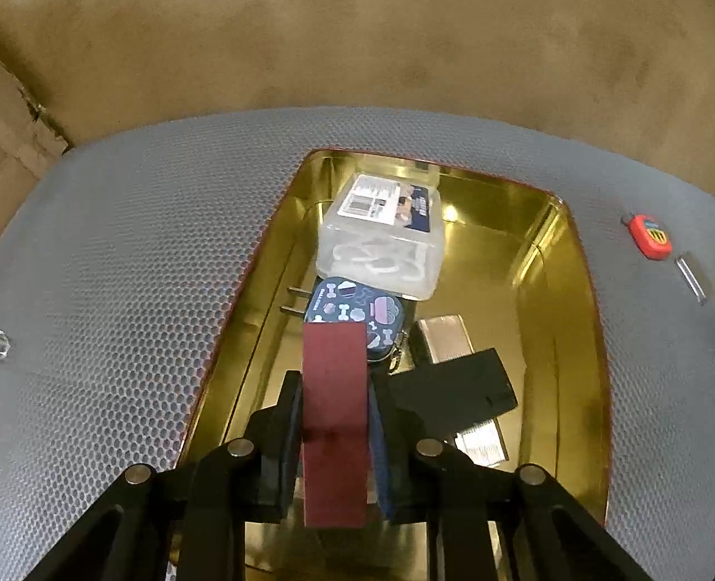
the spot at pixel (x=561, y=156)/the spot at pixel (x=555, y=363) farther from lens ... The spot at pixel (x=561, y=156)
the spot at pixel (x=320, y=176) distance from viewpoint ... 216 mm
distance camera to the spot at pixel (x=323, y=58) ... 278 mm
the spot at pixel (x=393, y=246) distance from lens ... 154 mm
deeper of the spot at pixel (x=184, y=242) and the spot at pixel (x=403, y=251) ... The spot at pixel (x=184, y=242)
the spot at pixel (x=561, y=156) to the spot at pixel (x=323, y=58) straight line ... 276 mm
